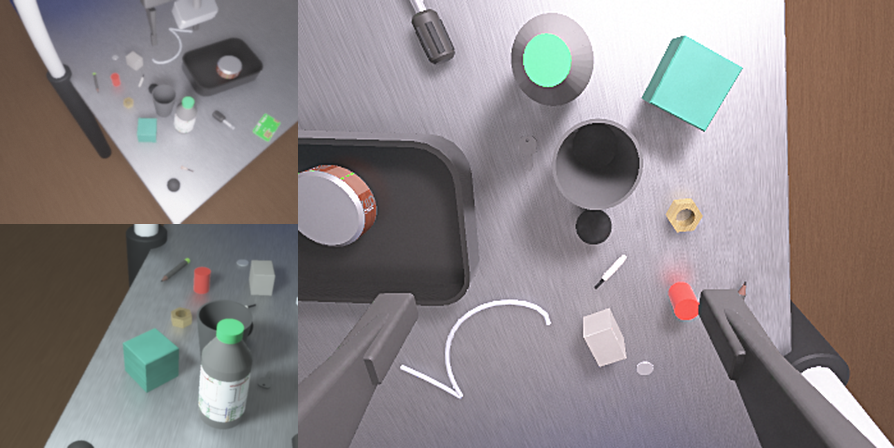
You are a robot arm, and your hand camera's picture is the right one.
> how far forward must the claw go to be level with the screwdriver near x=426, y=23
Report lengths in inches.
11.8 in
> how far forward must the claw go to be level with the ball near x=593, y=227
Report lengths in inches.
10.9 in
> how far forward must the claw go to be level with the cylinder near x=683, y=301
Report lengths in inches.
10.6 in
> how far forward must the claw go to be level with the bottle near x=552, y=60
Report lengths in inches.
6.9 in
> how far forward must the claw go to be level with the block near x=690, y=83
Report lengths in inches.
10.3 in
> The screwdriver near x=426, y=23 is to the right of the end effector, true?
no
